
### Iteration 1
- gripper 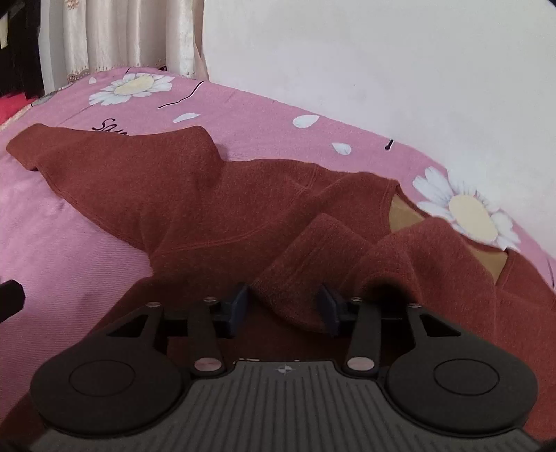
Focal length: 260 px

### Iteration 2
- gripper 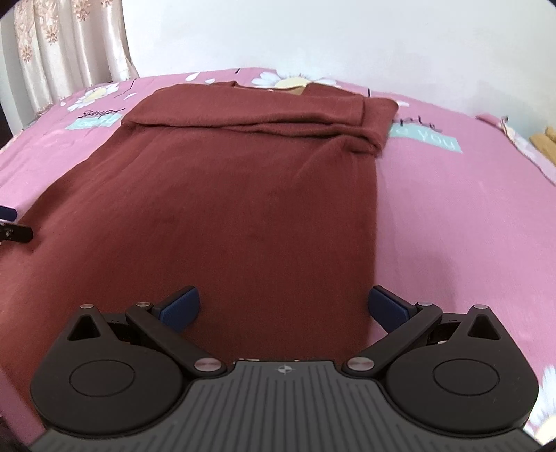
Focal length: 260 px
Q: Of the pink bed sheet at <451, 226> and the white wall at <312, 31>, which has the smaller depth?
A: The pink bed sheet
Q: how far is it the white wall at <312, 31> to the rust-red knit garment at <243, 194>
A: 44.1 cm
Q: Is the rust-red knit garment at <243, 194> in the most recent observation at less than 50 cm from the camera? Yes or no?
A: Yes
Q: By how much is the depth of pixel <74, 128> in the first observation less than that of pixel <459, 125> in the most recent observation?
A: 7.3 cm
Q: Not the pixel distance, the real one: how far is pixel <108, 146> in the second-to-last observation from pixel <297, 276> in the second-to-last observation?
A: 27.3 cm
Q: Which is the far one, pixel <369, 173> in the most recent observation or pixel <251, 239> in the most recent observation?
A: Pixel <369, 173> in the most recent observation
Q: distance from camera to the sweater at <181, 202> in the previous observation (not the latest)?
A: 19.3 cm
